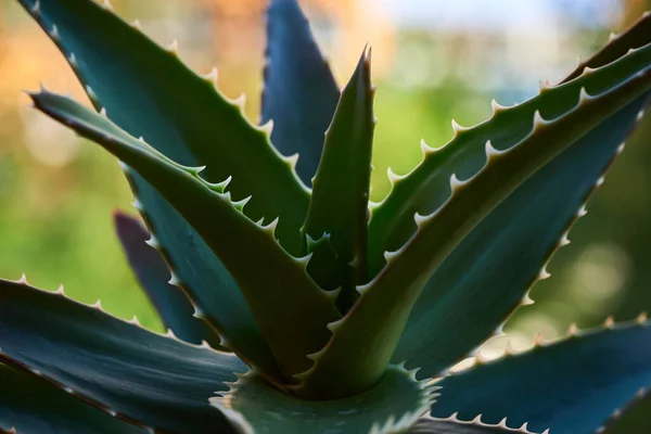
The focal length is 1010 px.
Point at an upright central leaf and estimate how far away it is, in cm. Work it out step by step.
Pixel: (346, 179)
Opposite edges: (340, 307), (366, 51)
Size in the image = √((366 - 340)² + (307 - 51)²) = 257 px
Physical size ≈ 12.5 cm
Depth = focal length × physical size / size in the image = 1010 × 12.5 / 257 = 49.1 cm
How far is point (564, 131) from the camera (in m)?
0.424
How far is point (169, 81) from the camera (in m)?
0.523
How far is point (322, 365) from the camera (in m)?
0.472
